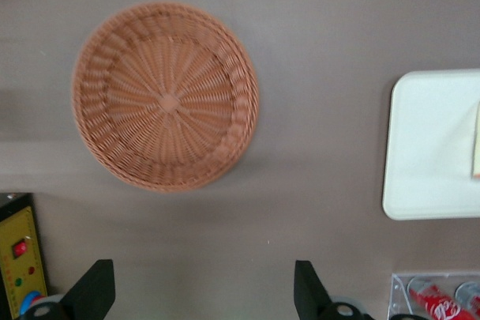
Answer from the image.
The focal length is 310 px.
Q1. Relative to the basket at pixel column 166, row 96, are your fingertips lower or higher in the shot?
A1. Lower.

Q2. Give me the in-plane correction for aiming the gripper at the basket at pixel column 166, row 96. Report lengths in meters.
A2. 0.092 metres left and 0.110 metres up.

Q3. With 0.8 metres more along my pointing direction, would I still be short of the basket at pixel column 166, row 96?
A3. No.

